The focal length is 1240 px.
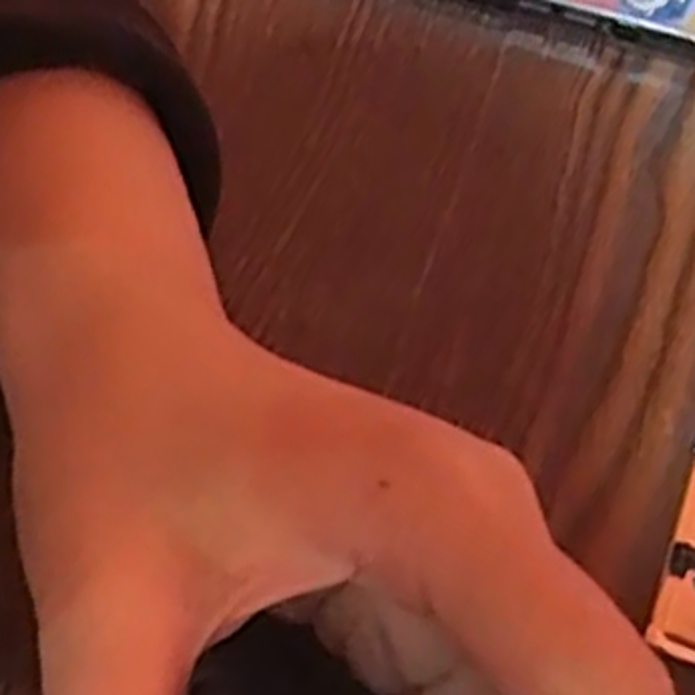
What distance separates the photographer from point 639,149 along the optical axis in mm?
348

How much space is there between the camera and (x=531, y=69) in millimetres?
373

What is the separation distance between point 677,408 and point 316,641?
10.7 centimetres

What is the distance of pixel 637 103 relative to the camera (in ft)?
1.20

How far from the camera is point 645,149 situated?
34.7 centimetres

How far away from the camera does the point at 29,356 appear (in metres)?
0.21

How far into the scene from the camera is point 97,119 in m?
0.25

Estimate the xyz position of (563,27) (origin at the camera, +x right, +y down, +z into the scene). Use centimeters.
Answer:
(6.6, -9.8, 37.4)

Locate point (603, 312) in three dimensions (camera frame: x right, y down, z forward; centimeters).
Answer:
(6.3, -0.9, 30.2)

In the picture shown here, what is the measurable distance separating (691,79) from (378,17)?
0.318ft

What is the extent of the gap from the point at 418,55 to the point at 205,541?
0.23 m

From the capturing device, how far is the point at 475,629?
16.4cm

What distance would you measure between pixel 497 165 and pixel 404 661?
0.18 m

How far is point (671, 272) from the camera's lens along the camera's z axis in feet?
1.01

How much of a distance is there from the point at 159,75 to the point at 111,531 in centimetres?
12.5

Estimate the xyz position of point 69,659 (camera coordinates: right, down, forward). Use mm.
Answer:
(-37, 41, 167)

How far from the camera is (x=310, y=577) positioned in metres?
0.18

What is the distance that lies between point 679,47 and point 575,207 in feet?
0.23
